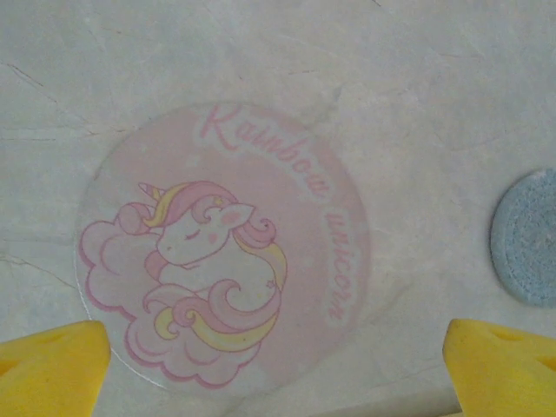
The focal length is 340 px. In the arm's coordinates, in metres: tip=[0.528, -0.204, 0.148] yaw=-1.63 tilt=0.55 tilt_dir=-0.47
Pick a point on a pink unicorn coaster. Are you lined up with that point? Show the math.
Pink unicorn coaster: at (224, 291)
Where the gripper would land: (227, 276)
Offset right in the picture ≈ -0.002 m
Offset up in the picture ≈ -0.009 m
Picture right, in the arm's axes = (cos(yaw), sin(yaw)) = (cos(-1.63), sin(-1.63)) = (-0.059, -0.998)
Picture up, in the arm's axes = (-sin(yaw), cos(yaw)) = (0.998, -0.059)
Move = offset right × picture right + offset up × picture up = -0.002 × (-0.059, -0.998) + (-0.009) × (0.998, -0.059) = (-0.009, 0.003) m
New position = tip + move = (0.528, -0.204) + (-0.009, 0.003) = (0.519, -0.201) m
Length of the move = √((-0.009)² + 0.003²) = 0.009 m
Lined up (within 0.02 m)? 0.009 < 0.02, so yes
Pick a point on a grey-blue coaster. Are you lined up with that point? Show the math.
Grey-blue coaster: at (530, 236)
Where the gripper would land: (227, 276)
Offset right in the picture ≈ 0.225 m
Offset up in the picture ≈ 0.021 m
Picture right, in the arm's axes = (cos(yaw), sin(yaw)) = (cos(-1.63), sin(-1.63)) = (-0.059, -0.998)
Picture up, in the arm's axes = (-sin(yaw), cos(yaw)) = (0.998, -0.059)
Move = offset right × picture right + offset up × picture up = 0.225 × (-0.059, -0.998) + 0.021 × (0.998, -0.059) = (0.008, -0.226) m
New position = tip + move = (0.528, -0.204) + (0.008, -0.226) = (0.536, -0.430) m
Length of the move = √(0.008² + (-0.226)²) = 0.226 m
Lined up (within 0.02 m)? 0.226 ≥ 0.02, so no
